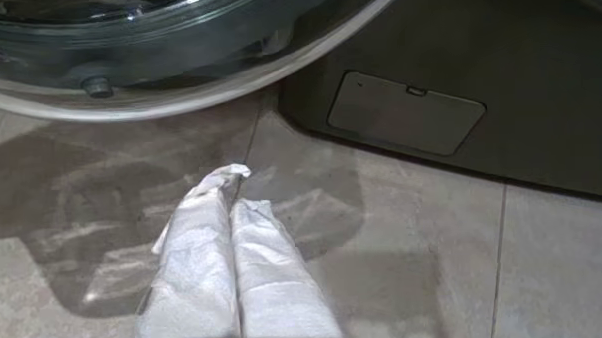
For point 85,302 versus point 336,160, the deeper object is point 336,160.
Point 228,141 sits 89.9 centimetres from the camera.
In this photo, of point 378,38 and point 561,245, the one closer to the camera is point 378,38.
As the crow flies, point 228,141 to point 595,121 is 42.9 centimetres.
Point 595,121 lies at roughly 81.0 centimetres from the camera.
